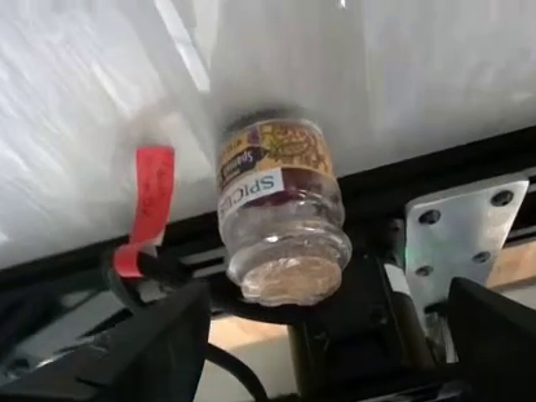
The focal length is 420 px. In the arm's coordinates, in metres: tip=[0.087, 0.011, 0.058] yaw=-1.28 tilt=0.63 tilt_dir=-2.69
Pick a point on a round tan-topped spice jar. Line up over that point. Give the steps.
Round tan-topped spice jar: at (280, 212)
Spot straight below the gripper: (315, 178)
Error right in the picture ~ -0.012 m
Error up in the picture ~ 0.002 m
Picture right, in the arm's axes = (cos(yaw), sin(yaw)) = (cos(-1.28), sin(-1.28)) = (0.287, -0.958)
Picture up, in the arm's axes = (-sin(yaw), cos(yaw)) = (0.958, 0.287)
Move = error right * picture right + error up * picture up = -0.012 * (0.287, -0.958) + 0.002 * (0.958, 0.287) = (-0.002, 0.012) m
New position = tip + move = (0.087, 0.011) + (-0.002, 0.012) = (0.085, 0.023) m
Length of the move = sqrt((-0.002)**2 + 0.012**2) = 0.012 m
Already lined up (within 0.02 m)? 0.012 < 0.02, so yes
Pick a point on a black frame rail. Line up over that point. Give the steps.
Black frame rail: at (508, 142)
Spot straight below the gripper: (315, 178)
Error right in the picture ~ 0.086 m
Error up in the picture ~ -0.023 m (as if seen from straight overhead; perspective puts the point's pixel above the landing spot)
Picture right, in the arm's axes = (cos(yaw), sin(yaw)) = (cos(-1.28), sin(-1.28)) = (0.287, -0.958)
Picture up, in the arm's axes = (-sin(yaw), cos(yaw)) = (0.958, 0.287)
Move = error right * picture right + error up * picture up = 0.086 * (0.287, -0.958) + (-0.023) * (0.958, 0.287) = (0.003, -0.089) m
New position = tip + move = (0.087, 0.011) + (0.003, -0.089) = (0.090, -0.078) m
Length of the move = sqrt(0.003**2 + (-0.089)**2) = 0.089 m
Already lined up (within 0.02 m)? 0.089 >= 0.02, so no
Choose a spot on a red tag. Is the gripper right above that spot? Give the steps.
Red tag: at (146, 206)
Spot straight below the gripper: (315, 178)
Error right in the picture ~ -0.059 m
Error up in the picture ~ -0.019 m
Picture right, in the arm's axes = (cos(yaw), sin(yaw)) = (cos(-1.28), sin(-1.28)) = (0.287, -0.958)
Picture up, in the arm's axes = (-sin(yaw), cos(yaw)) = (0.958, 0.287)
Move = error right * picture right + error up * picture up = -0.059 * (0.287, -0.958) + (-0.019) * (0.958, 0.287) = (-0.035, 0.051) m
New position = tip + move = (0.087, 0.011) + (-0.035, 0.051) = (0.052, 0.062) m
Length of the move = sqrt((-0.035)**2 + 0.051**2) = 0.062 m
Lined up (within 0.02 m)? 0.062 >= 0.02, so no
